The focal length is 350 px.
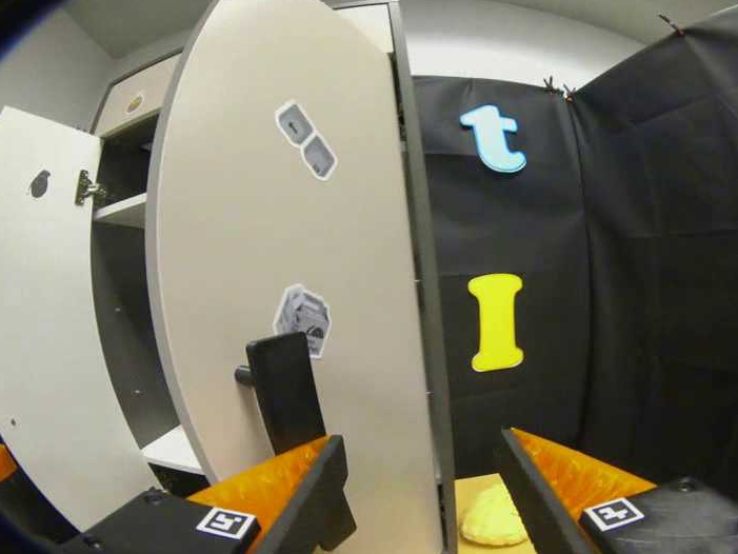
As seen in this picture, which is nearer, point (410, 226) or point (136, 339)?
point (410, 226)

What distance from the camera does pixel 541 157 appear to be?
879 millimetres

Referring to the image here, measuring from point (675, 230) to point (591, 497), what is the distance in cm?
83.4

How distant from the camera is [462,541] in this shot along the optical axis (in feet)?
1.54

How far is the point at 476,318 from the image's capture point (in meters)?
0.87

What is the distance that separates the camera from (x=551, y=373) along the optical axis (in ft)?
2.79

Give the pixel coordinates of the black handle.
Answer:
(281, 392)

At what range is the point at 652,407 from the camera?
1.910 feet

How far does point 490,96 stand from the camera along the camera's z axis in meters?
0.91

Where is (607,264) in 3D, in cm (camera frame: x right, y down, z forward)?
(67.9, -4.6, 78.5)

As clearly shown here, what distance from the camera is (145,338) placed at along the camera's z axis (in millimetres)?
515

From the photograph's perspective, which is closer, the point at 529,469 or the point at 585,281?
the point at 529,469

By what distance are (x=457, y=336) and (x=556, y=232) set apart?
0.46 meters

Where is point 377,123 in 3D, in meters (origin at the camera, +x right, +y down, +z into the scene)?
(0.004, -0.164, 0.288)

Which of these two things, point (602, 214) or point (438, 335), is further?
point (602, 214)

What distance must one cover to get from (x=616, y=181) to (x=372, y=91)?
0.83 m

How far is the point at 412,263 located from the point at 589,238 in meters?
0.83

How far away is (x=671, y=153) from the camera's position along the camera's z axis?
511 millimetres
